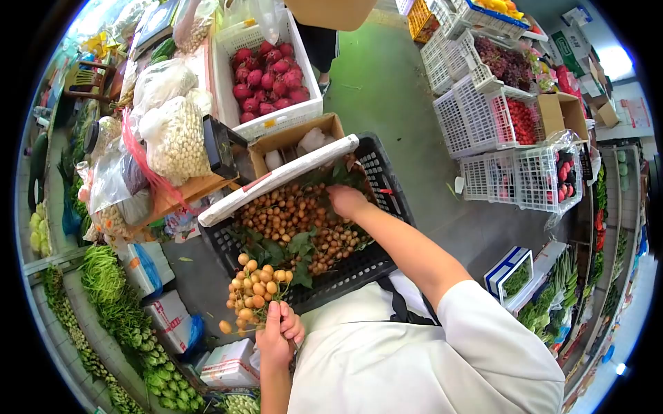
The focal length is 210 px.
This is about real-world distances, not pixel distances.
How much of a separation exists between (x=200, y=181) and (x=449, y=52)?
64.50 inches

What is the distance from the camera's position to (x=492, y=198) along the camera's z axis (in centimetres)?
114.9

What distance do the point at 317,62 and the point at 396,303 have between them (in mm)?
1163

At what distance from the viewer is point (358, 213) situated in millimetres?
535

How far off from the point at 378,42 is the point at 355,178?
1450mm

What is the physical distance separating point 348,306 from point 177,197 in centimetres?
58.4

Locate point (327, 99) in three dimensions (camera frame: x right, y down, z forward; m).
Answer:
(-0.078, -0.747, 1.326)

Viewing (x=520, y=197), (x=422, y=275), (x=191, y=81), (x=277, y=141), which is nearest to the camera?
(x=422, y=275)

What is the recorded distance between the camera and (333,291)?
0.518 m

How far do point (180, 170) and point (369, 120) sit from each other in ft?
4.062

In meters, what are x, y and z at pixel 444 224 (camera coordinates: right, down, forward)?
(0.844, 0.129, 1.559)

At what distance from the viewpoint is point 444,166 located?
1.463 metres

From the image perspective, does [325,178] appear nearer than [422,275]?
No

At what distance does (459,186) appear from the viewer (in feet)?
4.682

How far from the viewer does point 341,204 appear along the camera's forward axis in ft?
1.840

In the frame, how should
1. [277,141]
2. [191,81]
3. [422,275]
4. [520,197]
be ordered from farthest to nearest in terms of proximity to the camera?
1. [520,197]
2. [277,141]
3. [191,81]
4. [422,275]

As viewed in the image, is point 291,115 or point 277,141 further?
point 277,141

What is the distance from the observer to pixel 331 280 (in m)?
0.581

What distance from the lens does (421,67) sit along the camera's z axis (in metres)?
1.392

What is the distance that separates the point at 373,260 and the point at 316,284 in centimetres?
18.0

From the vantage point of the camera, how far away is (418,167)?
148.2 cm

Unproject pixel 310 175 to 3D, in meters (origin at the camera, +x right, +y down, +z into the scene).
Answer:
(-0.092, -0.103, 0.668)
